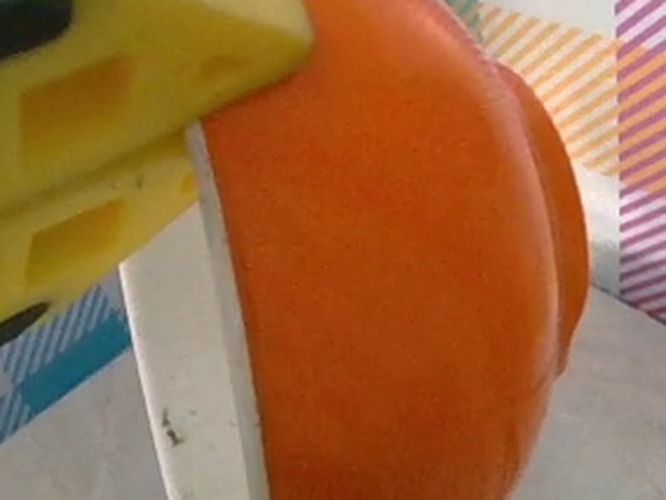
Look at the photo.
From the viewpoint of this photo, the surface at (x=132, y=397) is 57.9 cm away.
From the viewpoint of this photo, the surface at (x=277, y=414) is 8.1 cm away.
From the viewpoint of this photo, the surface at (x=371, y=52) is 9.3 cm away.
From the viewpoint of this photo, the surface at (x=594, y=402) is 50.1 cm away.
